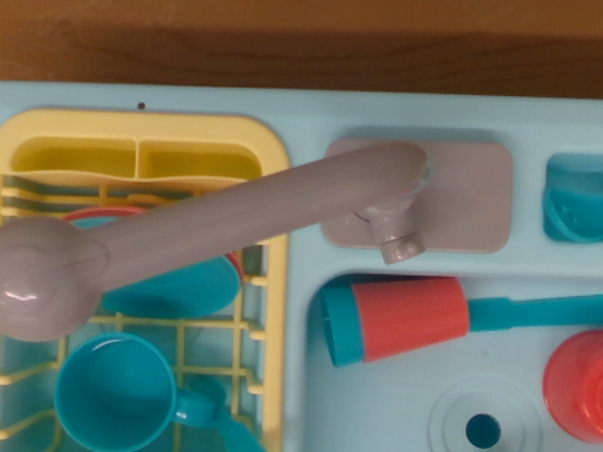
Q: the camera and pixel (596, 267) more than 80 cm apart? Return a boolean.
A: false
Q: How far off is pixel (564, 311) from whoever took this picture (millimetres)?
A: 472 mm
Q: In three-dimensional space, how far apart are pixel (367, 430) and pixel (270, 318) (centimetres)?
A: 10.6 cm
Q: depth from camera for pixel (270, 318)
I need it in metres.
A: 0.405 m
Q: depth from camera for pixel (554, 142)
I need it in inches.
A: 16.3 in
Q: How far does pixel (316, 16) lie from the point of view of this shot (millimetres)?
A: 525 mm
